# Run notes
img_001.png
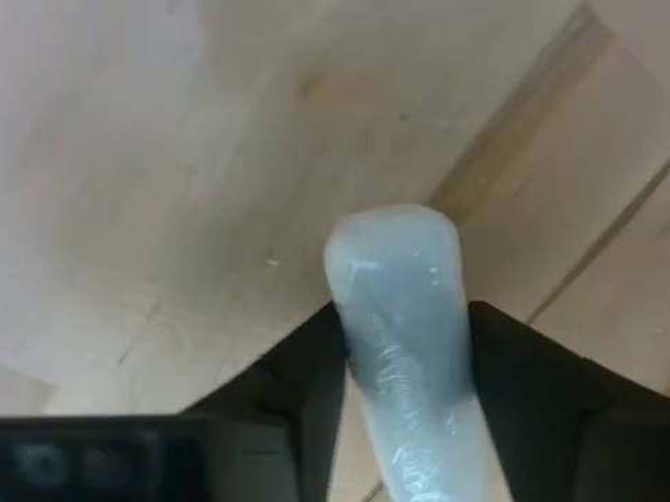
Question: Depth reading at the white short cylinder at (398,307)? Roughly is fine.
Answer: About 9 cm from the camera.

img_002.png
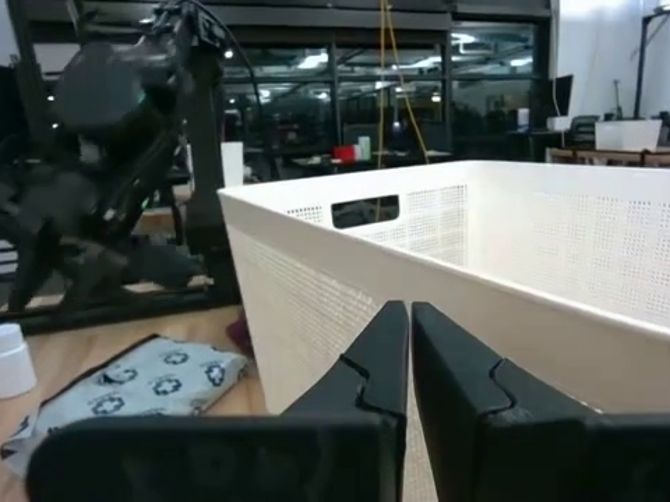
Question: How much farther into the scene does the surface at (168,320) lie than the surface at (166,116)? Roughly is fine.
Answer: 25 cm farther.

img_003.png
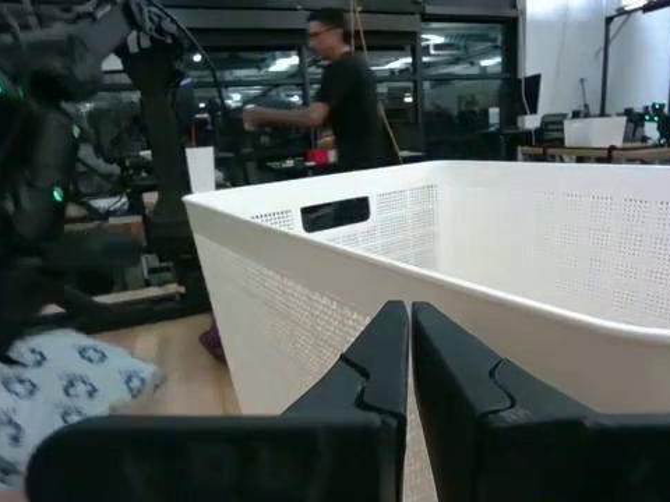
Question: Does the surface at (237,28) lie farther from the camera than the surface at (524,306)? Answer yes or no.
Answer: Yes

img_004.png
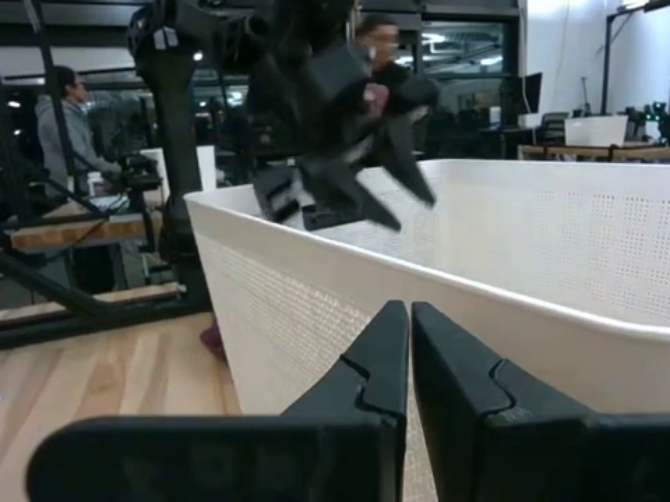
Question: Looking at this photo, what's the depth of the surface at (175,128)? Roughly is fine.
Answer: It's roughly 66 cm from the lens.

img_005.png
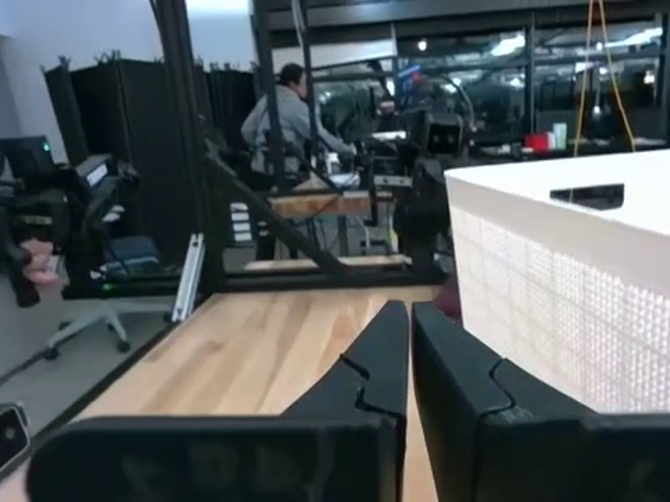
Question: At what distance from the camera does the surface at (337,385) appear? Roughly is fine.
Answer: Maybe 7 cm.

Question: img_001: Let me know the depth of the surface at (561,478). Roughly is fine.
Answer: Its depth is about 6 cm.

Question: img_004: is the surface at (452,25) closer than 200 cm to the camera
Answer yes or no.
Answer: No

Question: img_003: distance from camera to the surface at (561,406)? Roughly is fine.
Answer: Its depth is about 6 cm.

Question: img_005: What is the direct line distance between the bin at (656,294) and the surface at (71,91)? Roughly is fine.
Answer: approx 339 cm

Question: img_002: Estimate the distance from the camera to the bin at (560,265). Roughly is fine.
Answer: It's 40 cm away.

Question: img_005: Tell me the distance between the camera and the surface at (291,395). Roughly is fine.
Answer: 47 cm, roughly.

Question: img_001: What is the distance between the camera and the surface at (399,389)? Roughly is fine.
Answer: Somewhere near 10 cm.

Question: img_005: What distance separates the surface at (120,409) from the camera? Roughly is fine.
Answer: Looks like 47 cm.

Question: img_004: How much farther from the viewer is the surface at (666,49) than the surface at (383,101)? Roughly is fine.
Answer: Estimated 336 cm.

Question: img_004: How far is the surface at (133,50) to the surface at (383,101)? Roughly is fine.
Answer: They're about 42 cm apart.

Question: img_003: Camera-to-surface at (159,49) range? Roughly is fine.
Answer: Depth: 64 cm.

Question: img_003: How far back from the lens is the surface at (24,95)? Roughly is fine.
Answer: Its depth is about 36 cm.

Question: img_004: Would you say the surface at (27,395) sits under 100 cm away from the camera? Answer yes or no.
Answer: Yes

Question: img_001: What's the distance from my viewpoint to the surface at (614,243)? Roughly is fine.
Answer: It's roughly 11 cm from the lens.

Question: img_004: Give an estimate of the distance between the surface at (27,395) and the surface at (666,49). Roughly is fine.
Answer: I get 498 cm.

